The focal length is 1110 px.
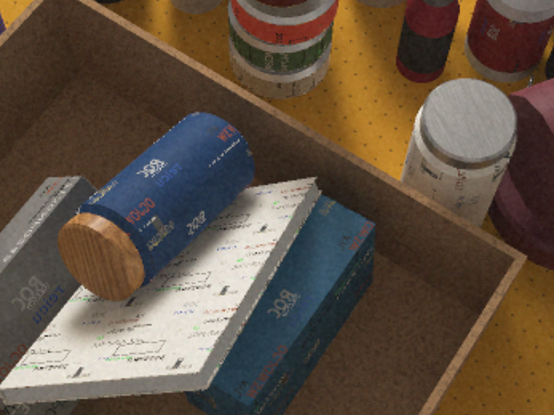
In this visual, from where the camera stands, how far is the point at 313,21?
0.840 metres

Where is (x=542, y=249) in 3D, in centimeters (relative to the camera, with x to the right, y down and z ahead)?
(20.1, 3.2, 83.5)

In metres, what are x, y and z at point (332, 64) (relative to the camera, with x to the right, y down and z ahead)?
(0.047, -0.121, 0.939)

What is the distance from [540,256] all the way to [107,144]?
0.355m

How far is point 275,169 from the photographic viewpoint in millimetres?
853

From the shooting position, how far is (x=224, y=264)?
27.82 inches

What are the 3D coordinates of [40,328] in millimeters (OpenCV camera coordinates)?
(-158, 81, 747)

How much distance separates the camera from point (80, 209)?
0.704m

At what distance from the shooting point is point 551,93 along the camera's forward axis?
2.499 ft

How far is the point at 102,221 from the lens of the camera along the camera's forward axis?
0.684 meters

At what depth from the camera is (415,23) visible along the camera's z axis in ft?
2.832

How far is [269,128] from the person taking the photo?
80.1 centimetres

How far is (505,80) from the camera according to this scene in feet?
3.056
